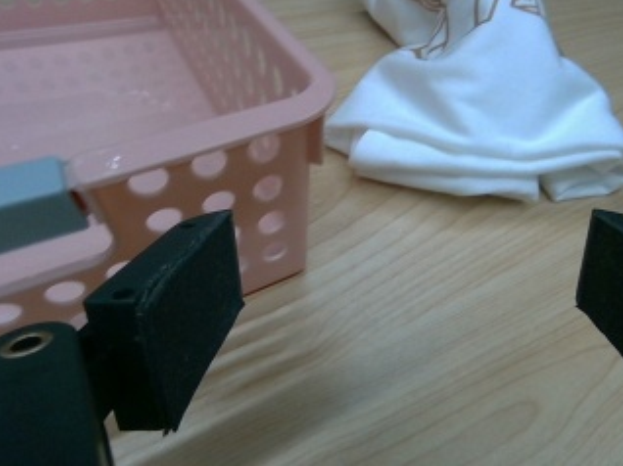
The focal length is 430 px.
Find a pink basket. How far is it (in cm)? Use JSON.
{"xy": [163, 89], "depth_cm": 25.4}
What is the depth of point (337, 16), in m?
0.352
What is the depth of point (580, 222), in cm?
21.0
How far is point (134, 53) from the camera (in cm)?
27.9
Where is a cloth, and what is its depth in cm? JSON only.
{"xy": [475, 116], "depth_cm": 19.8}
